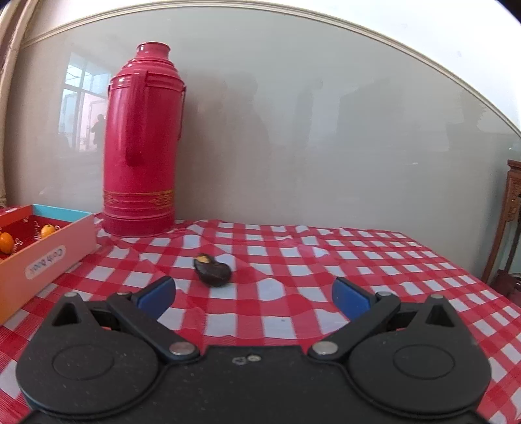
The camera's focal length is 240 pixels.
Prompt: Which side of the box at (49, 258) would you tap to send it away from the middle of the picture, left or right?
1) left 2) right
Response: 2

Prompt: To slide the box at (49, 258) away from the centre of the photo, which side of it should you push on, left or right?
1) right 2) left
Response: 1

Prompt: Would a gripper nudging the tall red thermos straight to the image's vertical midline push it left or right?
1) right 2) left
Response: 1

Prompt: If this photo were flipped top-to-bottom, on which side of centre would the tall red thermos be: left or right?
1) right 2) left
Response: 2

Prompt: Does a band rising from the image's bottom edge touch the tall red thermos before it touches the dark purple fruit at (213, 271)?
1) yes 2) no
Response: 2

